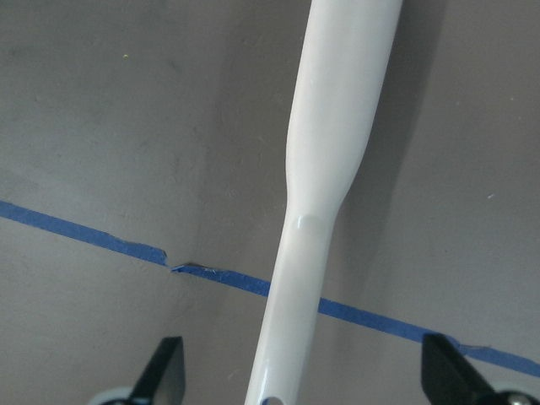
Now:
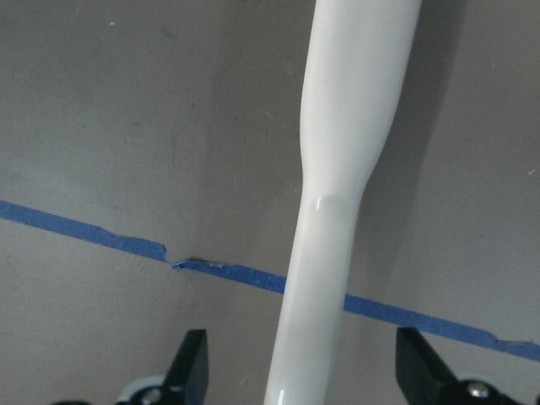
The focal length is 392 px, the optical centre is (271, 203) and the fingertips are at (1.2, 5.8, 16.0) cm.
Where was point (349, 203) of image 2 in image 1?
[325, 222]
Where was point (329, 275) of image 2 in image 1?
[306, 284]
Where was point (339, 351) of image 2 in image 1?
[318, 350]
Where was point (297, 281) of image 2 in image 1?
[278, 288]
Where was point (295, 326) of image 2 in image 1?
[276, 327]
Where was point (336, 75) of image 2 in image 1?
[316, 115]
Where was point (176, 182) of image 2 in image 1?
[177, 195]
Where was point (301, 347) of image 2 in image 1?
[281, 345]
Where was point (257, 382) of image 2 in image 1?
[243, 376]
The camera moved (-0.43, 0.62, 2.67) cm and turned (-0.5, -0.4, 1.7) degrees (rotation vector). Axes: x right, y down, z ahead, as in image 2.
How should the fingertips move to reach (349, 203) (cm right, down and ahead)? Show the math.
Same point in image 1: (325, 222)
Lens distortion: small
With the camera's turn undone = (325, 222) rotated by (0.5, 0.4, -1.7) degrees = (328, 217)
Shift in x = 328 − 349 = -21 px
Pixels from centre = 328 − 271 = 57 px
Depth = (focal length × move right − pixels from centre × move ahead) ÷ shift = (392 × (-0.43) − 57 × 2.67) ÷ (-21) = (-168.56 − 152.19) ÷ (-21) = -320.75 ÷ (-21) = 15.3 cm
Right of the camera = (x − centre x) × depth ÷ focal length = (349 − 271) × 15.3 ÷ 392 = 3.0 cm
Down from the camera = (y − centre y) × depth ÷ focal length = (203 − 203) × 15.3 ÷ 392 = 0.0 cm
From the fingertips = (right, down, depth) − fingertips = (3.0, 0.0, 15.3) − (1.2, 5.8, 16.0) = (1.8, -5.8, -0.7) cm
If I closed now, would that point be between the fingertips? no
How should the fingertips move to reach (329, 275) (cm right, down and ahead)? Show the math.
Same point in image 1: (306, 284)
Lens distortion: small
With the camera's turn undone = (306, 284) rotated by (0.5, 0.4, -1.7) degrees = (311, 279)
Shift in x = 311 − 329 = -18 px
Pixels from centre = 311 − 271 = 40 px
Depth = (focal length × move right − pixels from centre × move ahead) ÷ shift = (392 × (-0.43) − 40 × 2.67) ÷ (-18) = (-168.56 − 106.8) ÷ (-18) = -275.36 ÷ (-18) = 15.3 cm
Right of the camera = (x − centre x) × depth ÷ focal length = (329 − 271) × 15.3 ÷ 392 = 2.3 cm
Down from the camera = (y − centre y) × depth ÷ focal length = (275 − 203) × 15.3 ÷ 392 = 2.8 cm
From the fingertips = (right, down, depth) − fingertips = (2.3, 2.8, 15.3) − (1.2, 5.8, 16.0) = (1.1, -3.0, -0.7) cm
If I closed now, would that point be between the fingertips? no
